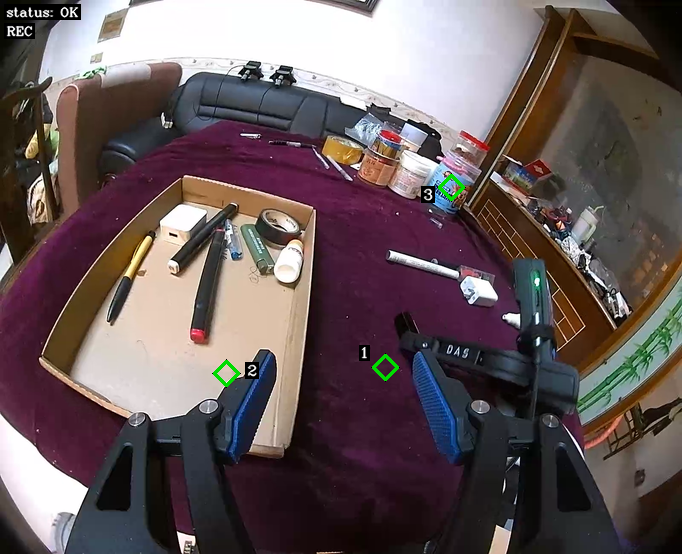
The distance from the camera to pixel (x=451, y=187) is 54.6 cm.
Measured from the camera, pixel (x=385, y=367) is 24.9 cm away.
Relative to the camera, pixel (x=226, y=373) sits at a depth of 18.4 cm.
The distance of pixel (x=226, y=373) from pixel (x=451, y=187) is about 58.8 cm.
